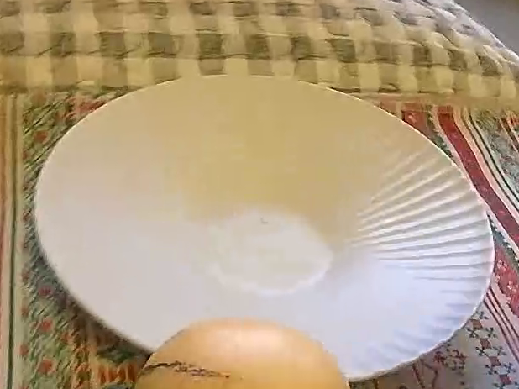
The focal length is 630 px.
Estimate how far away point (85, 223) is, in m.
0.272
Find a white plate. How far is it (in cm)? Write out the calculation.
Position in the image: (190, 201)
Opposite edges: (36, 188), (492, 254)
Span in pixels = sqrt((492 - 36)^2 + (254 - 188)^2) = 461 px
True span: about 21.0 cm
Depth = focal length * true span / span in pixels = 630 * 21.0 / 461 = 28.7 cm
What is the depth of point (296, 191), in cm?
33.3
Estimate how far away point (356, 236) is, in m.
0.312
